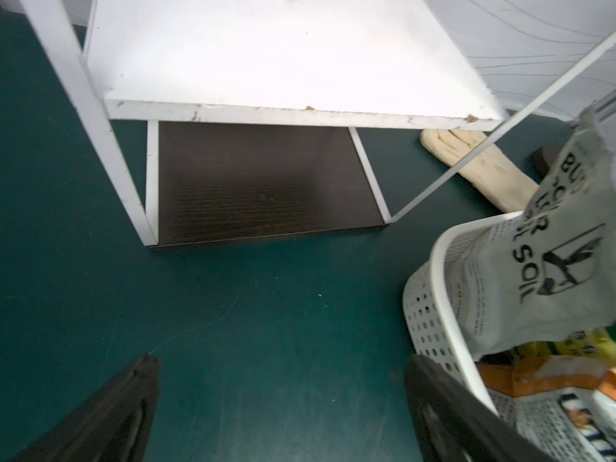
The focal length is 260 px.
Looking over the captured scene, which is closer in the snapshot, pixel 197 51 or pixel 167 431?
pixel 197 51

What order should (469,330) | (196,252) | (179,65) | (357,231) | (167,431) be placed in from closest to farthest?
(179,65) < (167,431) < (469,330) < (196,252) < (357,231)

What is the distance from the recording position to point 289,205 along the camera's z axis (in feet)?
1.04

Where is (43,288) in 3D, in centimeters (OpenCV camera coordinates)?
(-23.3, 4.8, 20.6)

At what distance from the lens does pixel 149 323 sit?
0.22 m

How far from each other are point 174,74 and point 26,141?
10.61 inches

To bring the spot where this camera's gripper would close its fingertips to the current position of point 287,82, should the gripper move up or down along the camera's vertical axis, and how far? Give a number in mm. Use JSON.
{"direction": "up", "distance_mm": 132}

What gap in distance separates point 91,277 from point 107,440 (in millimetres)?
219

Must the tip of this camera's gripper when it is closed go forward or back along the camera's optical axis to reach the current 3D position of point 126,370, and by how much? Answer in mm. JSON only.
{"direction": "back", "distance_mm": 22}

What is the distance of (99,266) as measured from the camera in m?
0.23

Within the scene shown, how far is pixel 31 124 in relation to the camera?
0.26 meters

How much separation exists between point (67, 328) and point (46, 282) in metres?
0.05

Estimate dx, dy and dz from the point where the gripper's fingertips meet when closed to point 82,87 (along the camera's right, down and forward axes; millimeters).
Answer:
(-88, -106, 5)

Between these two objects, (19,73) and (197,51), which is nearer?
(197,51)

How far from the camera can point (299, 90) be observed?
0.503ft

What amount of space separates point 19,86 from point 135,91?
327mm

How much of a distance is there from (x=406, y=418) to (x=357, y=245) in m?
0.17

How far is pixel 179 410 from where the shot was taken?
20.7cm

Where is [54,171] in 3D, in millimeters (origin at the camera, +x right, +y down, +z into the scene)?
(-271, -60, 248)

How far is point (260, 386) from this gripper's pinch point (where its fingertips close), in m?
0.17

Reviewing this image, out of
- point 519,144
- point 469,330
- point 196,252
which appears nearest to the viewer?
point 469,330

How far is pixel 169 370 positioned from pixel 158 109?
20.0 centimetres

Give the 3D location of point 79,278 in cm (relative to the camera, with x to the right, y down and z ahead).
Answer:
(-21.0, 4.1, 21.8)

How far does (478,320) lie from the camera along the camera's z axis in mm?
234

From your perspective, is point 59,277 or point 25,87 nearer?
point 59,277

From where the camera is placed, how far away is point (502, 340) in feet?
0.68

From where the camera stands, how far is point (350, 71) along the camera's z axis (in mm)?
178
